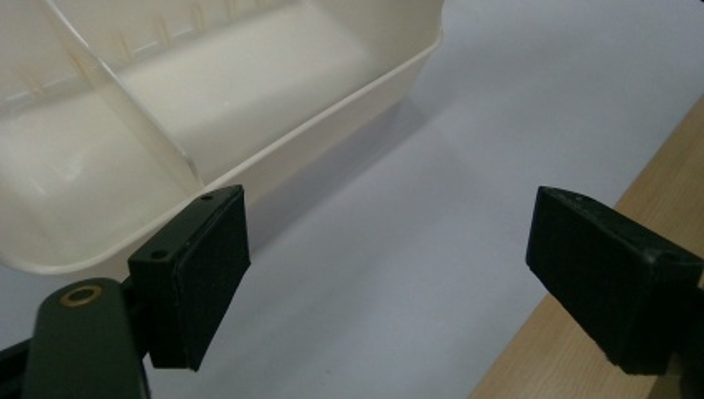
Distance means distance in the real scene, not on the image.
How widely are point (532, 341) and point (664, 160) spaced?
0.617 ft

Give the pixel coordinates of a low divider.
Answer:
(141, 117)

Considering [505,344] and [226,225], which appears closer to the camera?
[226,225]

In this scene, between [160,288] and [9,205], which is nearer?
[160,288]

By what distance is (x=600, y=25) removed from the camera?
33.9cm

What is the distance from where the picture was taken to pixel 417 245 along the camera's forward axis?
19.8cm

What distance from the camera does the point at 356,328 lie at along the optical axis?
0.172m

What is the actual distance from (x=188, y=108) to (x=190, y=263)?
171mm

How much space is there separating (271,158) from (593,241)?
122 mm

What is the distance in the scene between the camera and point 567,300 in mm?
85

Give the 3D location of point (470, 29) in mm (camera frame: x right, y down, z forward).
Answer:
(100, -144, 302)

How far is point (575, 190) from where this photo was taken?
0.779 feet

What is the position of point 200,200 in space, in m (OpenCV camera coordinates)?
(-0.038, 0.000, 0.089)

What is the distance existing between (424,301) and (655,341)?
0.395 feet

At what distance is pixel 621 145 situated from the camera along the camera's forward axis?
266mm

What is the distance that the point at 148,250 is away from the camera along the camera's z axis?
68mm

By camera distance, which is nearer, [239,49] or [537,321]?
[537,321]

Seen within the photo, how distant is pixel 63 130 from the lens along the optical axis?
194mm
